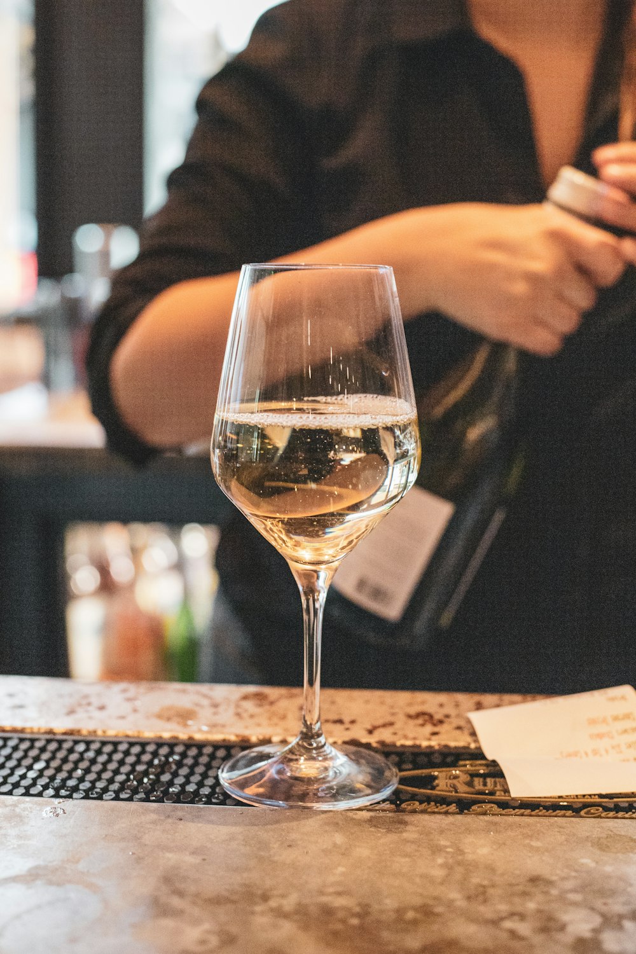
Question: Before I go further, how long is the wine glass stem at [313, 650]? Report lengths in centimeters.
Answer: close to 7.7 centimeters

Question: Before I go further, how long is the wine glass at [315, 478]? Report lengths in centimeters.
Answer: close to 21.9 centimeters

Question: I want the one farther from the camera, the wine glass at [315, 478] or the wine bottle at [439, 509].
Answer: It's the wine bottle.

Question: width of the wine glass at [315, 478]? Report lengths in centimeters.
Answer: Around 8.1 centimeters, I'd say.

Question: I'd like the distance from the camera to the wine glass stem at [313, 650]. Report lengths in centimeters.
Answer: Roughly 67.2 centimeters.

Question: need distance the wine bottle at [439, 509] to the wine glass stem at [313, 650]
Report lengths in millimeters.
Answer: Around 244 millimeters, point to point.

